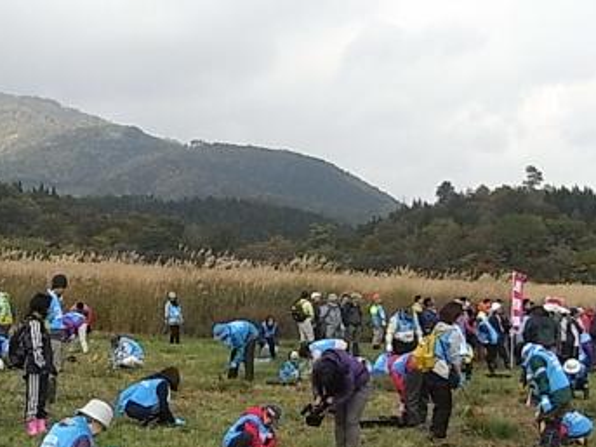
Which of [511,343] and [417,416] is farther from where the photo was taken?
[511,343]

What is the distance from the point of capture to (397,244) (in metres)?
61.1

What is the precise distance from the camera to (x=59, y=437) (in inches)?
285

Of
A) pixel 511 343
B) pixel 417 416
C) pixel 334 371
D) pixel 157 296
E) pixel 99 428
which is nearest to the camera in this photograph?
pixel 99 428

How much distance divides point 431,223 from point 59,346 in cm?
5264

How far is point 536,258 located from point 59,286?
142 feet

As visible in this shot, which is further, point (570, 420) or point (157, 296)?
point (157, 296)

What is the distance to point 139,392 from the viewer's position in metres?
12.4

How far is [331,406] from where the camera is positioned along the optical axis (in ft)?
36.4

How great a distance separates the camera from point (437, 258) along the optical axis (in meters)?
57.2

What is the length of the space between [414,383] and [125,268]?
15.8 metres

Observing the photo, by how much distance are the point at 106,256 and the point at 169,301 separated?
456 inches

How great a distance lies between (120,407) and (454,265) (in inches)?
1688

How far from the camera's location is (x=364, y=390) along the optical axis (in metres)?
10.9

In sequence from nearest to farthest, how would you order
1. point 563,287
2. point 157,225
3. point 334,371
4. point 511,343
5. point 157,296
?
1. point 334,371
2. point 511,343
3. point 157,296
4. point 563,287
5. point 157,225

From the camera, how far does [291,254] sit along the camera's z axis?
130 feet

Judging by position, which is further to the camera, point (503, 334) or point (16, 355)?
point (503, 334)

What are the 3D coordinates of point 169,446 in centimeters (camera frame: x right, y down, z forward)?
(-147, 254, 1087)

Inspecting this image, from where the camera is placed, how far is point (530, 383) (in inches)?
453

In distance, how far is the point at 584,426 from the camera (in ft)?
39.2

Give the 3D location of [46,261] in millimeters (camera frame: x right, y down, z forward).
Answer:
(-7546, 1150, 28642)

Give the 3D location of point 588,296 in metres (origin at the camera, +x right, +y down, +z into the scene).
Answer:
(9.03, 2.32, 30.80)

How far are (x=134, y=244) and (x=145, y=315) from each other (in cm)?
3155
